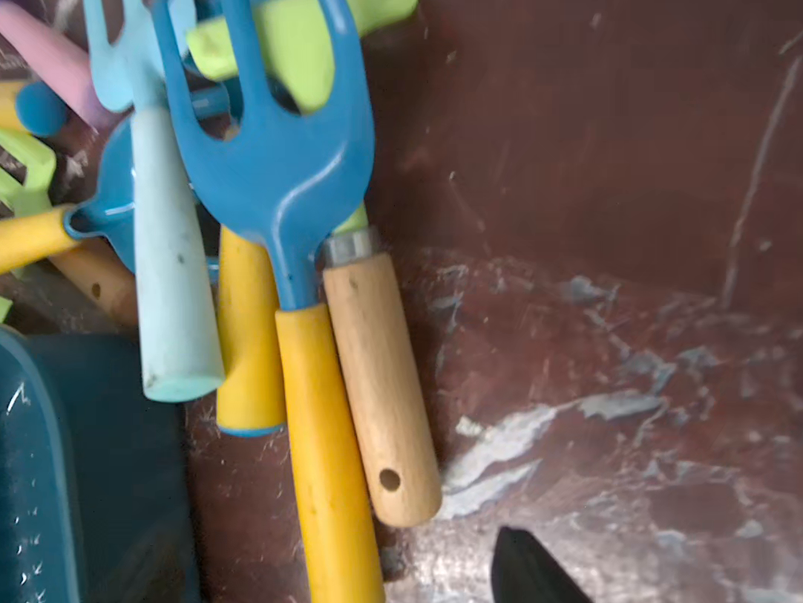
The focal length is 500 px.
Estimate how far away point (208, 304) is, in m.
0.175
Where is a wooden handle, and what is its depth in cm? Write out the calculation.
Pixel: (363, 289)
Opposite edges: (349, 399), (419, 384)
Size in the image = √((419 − 349)² + (399 − 384)²) = 72 px
True size ≈ 2.2 cm
Distance from the camera = focal length × true size ÷ size in the image = 500 × 2.2 ÷ 72 = 15.3 cm
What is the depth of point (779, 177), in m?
0.128
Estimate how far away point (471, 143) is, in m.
0.166
